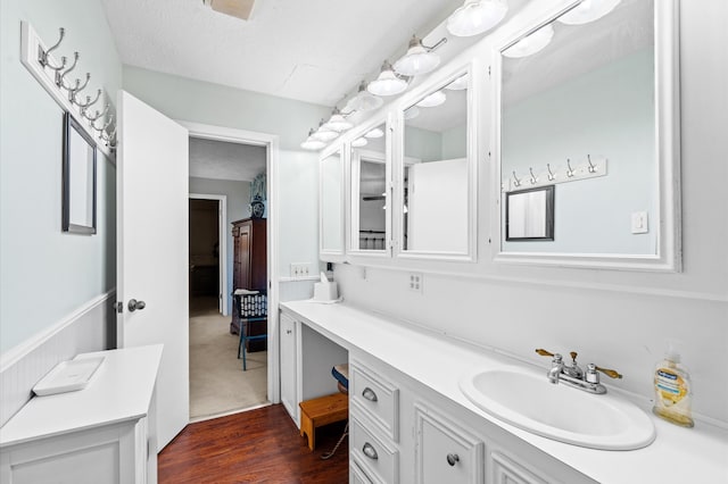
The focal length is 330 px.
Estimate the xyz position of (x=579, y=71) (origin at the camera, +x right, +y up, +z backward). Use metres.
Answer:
(0.71, 0.56, -1.08)

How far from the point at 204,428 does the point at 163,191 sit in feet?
5.36

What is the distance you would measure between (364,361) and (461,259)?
0.62 m

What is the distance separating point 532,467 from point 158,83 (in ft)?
9.58

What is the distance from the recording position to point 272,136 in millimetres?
2662

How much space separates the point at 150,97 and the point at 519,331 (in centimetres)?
270

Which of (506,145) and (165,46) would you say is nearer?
(506,145)

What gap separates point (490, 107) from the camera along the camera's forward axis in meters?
1.29

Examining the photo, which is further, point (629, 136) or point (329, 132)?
point (329, 132)

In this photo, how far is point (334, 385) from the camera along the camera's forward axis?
2322 millimetres

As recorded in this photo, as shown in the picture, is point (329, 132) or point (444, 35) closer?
point (444, 35)

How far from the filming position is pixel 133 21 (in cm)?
179

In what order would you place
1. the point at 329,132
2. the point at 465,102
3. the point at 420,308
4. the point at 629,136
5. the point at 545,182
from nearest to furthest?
the point at 629,136 → the point at 545,182 → the point at 465,102 → the point at 420,308 → the point at 329,132

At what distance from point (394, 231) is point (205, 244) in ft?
26.7

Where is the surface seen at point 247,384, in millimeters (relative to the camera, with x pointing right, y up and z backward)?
(-1057, -1294, -2977)

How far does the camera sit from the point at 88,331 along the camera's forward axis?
1.52 metres

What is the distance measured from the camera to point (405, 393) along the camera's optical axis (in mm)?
1205

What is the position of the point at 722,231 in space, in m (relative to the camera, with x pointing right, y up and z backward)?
(0.80, 0.02, -0.74)

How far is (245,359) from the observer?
3.40 m

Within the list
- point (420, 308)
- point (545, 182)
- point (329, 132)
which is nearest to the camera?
point (545, 182)

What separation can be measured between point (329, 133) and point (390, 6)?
954mm

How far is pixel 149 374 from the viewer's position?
126cm

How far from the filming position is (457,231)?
1.47 meters
